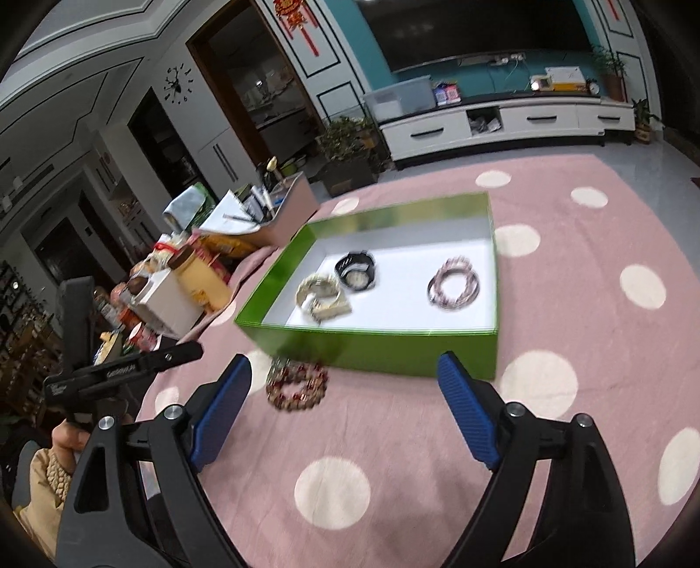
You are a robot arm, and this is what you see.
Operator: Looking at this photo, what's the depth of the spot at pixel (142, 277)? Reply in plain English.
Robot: Roughly 43.9 cm from the viewpoint.
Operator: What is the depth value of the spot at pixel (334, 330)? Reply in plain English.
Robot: The spot at pixel (334, 330) sits about 21.9 cm away.
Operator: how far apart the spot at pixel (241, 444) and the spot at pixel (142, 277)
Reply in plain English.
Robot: They're about 40.6 cm apart.
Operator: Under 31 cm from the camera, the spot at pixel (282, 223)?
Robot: no
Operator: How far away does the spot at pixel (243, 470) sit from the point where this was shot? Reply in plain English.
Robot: 22.0 cm.
